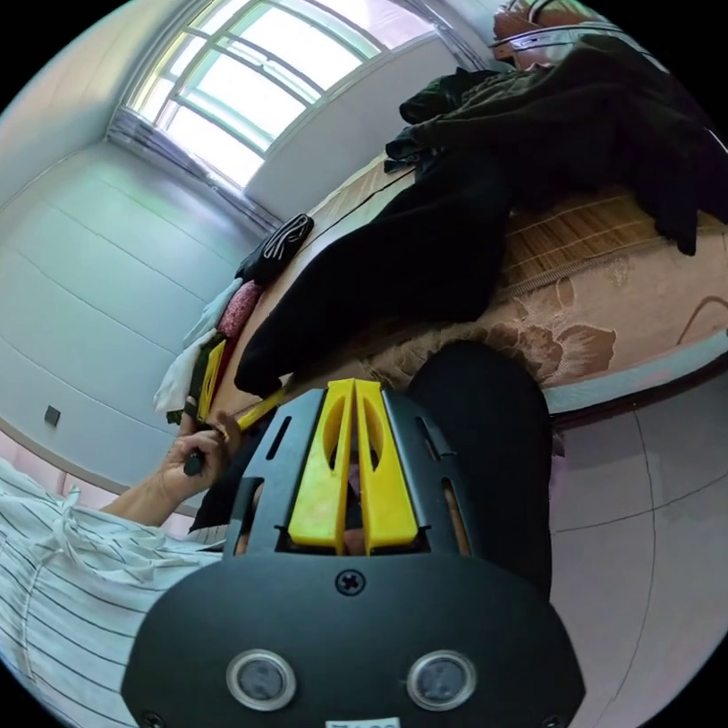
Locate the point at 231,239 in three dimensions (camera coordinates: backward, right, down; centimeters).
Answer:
(-260.3, -157.6, -154.7)

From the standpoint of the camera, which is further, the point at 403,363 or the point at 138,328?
the point at 138,328

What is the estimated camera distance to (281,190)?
8.070ft

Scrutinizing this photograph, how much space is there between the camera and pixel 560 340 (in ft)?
0.900

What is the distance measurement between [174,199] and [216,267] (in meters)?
1.103

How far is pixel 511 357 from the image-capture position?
31.8 centimetres

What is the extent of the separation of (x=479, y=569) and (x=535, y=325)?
0.327 m

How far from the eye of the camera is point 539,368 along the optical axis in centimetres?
31.1

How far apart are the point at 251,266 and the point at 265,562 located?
1.467 metres

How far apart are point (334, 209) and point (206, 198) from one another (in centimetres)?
244.3

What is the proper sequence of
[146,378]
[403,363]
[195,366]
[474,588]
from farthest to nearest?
[146,378], [195,366], [403,363], [474,588]

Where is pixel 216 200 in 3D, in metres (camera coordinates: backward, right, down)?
(-2.456, -1.786, -2.086)

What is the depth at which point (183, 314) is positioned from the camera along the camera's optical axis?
6.459 ft

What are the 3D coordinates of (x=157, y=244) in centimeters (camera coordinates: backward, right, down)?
(-187.4, -205.0, -128.0)

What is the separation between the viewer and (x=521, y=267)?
0.948 feet

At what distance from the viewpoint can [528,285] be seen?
0.885 ft

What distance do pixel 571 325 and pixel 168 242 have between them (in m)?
3.103

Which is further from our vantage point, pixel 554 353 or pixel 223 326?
pixel 223 326

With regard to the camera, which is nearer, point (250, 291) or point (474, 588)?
point (474, 588)

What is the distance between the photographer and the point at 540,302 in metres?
0.270

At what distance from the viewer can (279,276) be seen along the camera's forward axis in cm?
125.5

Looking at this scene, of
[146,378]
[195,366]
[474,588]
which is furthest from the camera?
[146,378]

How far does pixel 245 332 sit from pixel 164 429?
4.128ft
